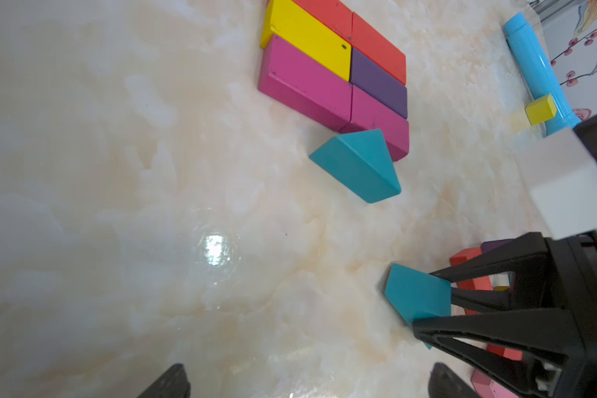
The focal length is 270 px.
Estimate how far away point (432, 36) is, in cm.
29.2
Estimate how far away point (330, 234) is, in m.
0.168
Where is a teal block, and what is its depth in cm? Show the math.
Position in the image: (411, 292)
Endpoints: (384, 288), (450, 309)
Span in pixels = √((450 − 384)² + (309 − 288)²) = 69 px
Physical span ≈ 4.3 cm
Depth = focal length × physical span ÷ span in pixels = 270 × 4.3 ÷ 69 = 16.8 cm
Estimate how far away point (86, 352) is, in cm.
9.7
